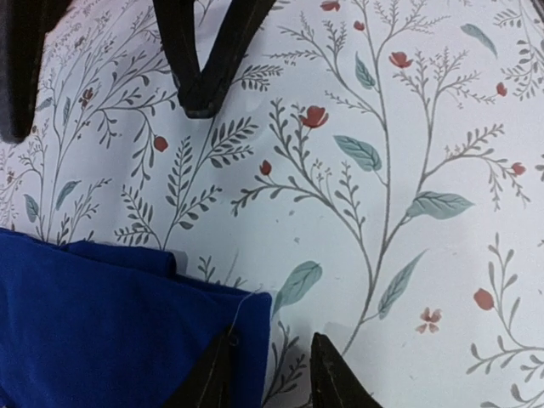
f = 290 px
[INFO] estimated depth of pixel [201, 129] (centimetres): 14
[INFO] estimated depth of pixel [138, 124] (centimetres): 15
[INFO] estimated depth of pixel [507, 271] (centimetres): 9
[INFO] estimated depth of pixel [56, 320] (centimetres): 10
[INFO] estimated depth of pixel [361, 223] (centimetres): 11
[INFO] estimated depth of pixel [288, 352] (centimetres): 10
